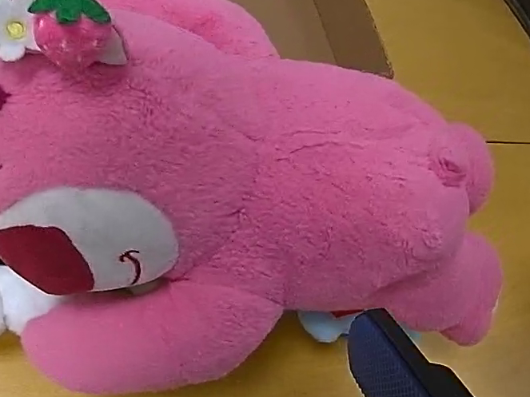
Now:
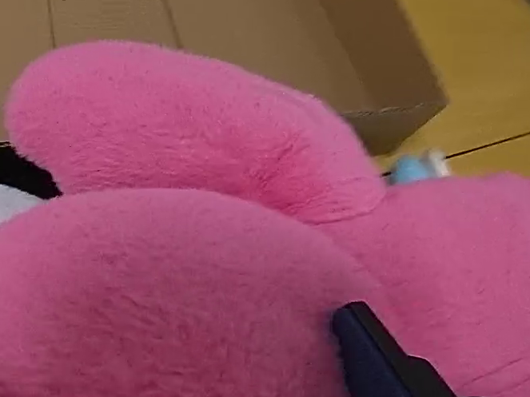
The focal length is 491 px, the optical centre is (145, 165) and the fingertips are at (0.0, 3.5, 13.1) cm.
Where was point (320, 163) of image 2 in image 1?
[230, 30]
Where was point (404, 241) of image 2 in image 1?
[279, 67]
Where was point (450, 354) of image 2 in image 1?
[281, 114]
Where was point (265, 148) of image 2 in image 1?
[197, 17]
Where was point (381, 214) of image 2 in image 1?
[268, 59]
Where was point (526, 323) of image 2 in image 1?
[360, 119]
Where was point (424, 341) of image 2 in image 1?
[266, 105]
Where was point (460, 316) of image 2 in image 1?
[298, 101]
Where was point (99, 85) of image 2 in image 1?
out of view
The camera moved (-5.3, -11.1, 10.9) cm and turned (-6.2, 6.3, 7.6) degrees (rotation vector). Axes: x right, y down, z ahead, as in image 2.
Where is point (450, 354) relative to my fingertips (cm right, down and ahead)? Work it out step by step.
Same point in image 1: (281, 114)
Lens distortion: too large to triangulate
Estimated depth ≈ 11.5 cm
Right of the camera ≈ 8.9 cm
Down from the camera ≈ 5.5 cm
From the fingertips = (right, down, depth) - fingertips = (8.9, 5.5, 11.5) - (0.0, 3.5, 13.1) = (8.9, 2.0, -1.6) cm
Between the fingers? no
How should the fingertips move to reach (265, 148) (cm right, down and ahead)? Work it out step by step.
Same point in image 1: (197, 17)
Lens distortion: small
Corrected for the turn = (197, 17) rotated by (6.2, -6.3, -7.6) degrees = (120, -45)
Shift in y = -45 - 148 = -193 px
Pixels from centre = -45 - 165 = -210 px
Depth = (focal length · move down - pixels from centre · move ahead) / shift = (491 · (-11.1) - (-210) · 10.9) / (-193) = (-5450.1 - (-2289)) / (-193) = -3161.1 / (-193) = 16.4 cm
Right of the camera = (x - centre x) · depth / focal length = (265 - 145) · 16.4 / 491 = 4.0 cm
Down from the camera = (y - centre y) · depth / focal length = (148 - 165) · 16.4 / 491 = -0.6 cm
From the fingertips = (right, down, depth) - fingertips = (4.0, -0.6, 16.4) - (0.0, 3.5, 13.1) = (4.0, -4.1, 3.3) cm
Between the fingers? no
